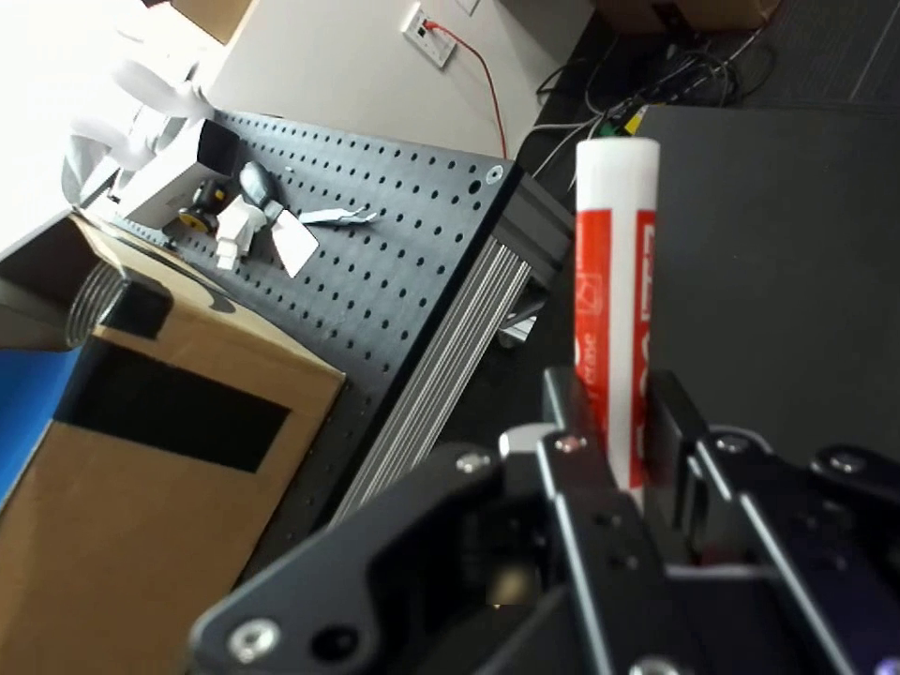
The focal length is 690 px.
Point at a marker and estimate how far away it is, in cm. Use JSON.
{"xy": [614, 263], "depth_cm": 14.8}
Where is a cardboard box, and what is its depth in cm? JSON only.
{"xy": [130, 526], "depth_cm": 40.5}
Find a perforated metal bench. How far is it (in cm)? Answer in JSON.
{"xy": [403, 263], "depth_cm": 47.6}
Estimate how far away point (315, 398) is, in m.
0.461
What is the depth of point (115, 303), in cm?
35.9
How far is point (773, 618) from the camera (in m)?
0.088
